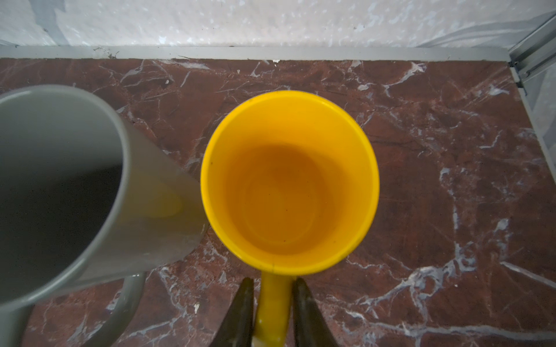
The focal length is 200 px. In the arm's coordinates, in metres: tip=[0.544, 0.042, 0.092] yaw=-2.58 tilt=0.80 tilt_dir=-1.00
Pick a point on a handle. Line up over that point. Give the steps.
Handle: pixel (279, 299)
Where the gripper would land: (268, 286)
Offset right in the picture ≈ 0.005 m
Offset up in the picture ≈ -0.002 m
Picture right, in the arm's axes = (cos(yaw), sin(yaw)) = (cos(-2.58), sin(-2.58)) = (-0.846, -0.533)
Picture up, in the arm's axes = (-sin(yaw), cos(yaw)) = (0.533, -0.846)
Move = offset right × picture right + offset up × picture up = 0.005 × (-0.846, -0.533) + (-0.002) × (0.533, -0.846) = (-0.005, -0.001) m
Target = tip + move = (0.544, 0.042) + (-0.005, -0.001) = (0.539, 0.041) m
Length of the move = √((-0.005)² + (-0.001)²) = 0.005 m
Lined up to begin with (within 0.02 m)? 0.005 < 0.02, so yes
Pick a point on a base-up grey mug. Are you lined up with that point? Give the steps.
Base-up grey mug: pixel (64, 192)
Where the gripper would land: (268, 286)
Offset right in the picture ≈ -0.121 m
Offset up in the picture ≈ 0.046 m
Picture right, in the arm's axes = (cos(yaw), sin(yaw)) = (cos(-2.58), sin(-2.58)) = (-0.846, -0.533)
Picture up, in the arm's axes = (-sin(yaw), cos(yaw)) = (0.533, -0.846)
Move = offset right × picture right + offset up × picture up = -0.121 × (-0.846, -0.533) + 0.046 × (0.533, -0.846) = (0.127, 0.026) m
Target = tip + move = (0.544, 0.042) + (0.127, 0.026) = (0.671, 0.068) m
Length of the move = √(0.127² + 0.026²) = 0.130 m
Lined up (within 0.02 m)? 0.130 ≥ 0.02, so no
